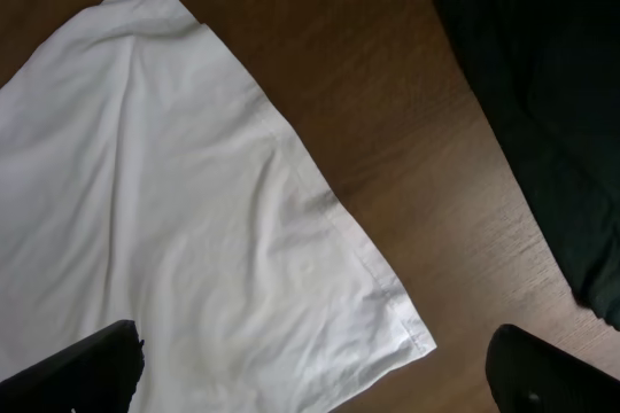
Q1. If the image were rotated by two quarter turns, would the dark cloth at (573, 62) sit on the right or left?
A1. Left

Q2. Turning the photo upside down by flipping it top to bottom, on which side would the white cloth at (147, 211) appear, right or left?
A2. Left

